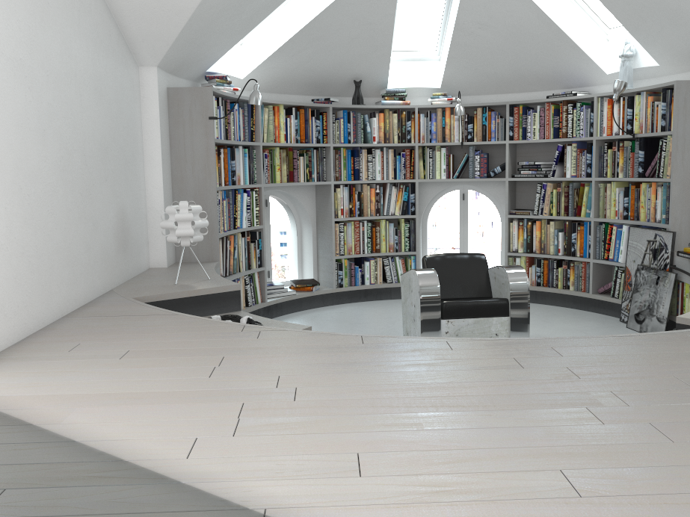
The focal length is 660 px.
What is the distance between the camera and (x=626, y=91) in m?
5.78

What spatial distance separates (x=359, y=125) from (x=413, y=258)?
1.52m

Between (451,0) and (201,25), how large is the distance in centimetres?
279

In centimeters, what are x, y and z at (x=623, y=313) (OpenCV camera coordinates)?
(248, 49, 587)

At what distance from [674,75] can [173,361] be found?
5.13 metres

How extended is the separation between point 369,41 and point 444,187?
1.84 metres

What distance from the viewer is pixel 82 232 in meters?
3.64

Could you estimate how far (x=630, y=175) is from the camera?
586cm

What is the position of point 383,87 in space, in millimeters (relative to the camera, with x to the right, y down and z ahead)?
(414, -1824, 7009)

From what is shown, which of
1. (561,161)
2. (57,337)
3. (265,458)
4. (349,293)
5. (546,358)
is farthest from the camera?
(349,293)

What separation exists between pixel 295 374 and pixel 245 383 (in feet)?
0.61

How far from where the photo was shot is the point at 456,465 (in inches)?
63.1

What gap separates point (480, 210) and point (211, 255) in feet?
91.2

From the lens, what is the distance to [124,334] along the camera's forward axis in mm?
2967

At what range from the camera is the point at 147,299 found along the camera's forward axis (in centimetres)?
388

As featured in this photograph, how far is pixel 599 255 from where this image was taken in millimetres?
6237

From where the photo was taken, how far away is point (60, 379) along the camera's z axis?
2.34 metres

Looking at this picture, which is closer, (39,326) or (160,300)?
(39,326)

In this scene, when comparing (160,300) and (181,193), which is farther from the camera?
(181,193)

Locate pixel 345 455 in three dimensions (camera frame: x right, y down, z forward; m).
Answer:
(0.00, 0.49, 1.67)

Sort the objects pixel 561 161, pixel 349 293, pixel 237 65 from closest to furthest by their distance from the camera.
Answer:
1. pixel 237 65
2. pixel 561 161
3. pixel 349 293

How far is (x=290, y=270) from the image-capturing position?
28.3 metres

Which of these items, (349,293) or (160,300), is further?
(349,293)
